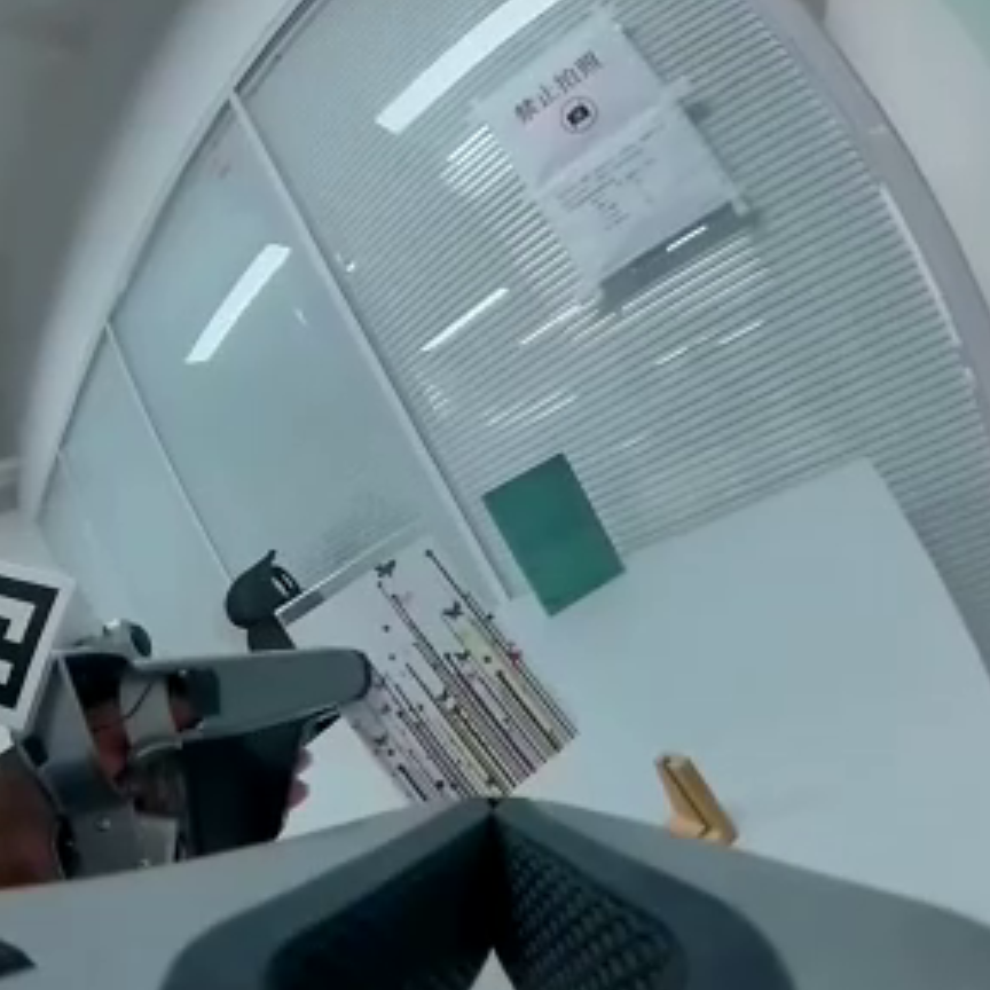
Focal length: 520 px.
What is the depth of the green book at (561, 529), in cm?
95.8
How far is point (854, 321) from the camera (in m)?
0.753
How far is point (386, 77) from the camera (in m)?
0.937
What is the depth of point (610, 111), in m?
0.780
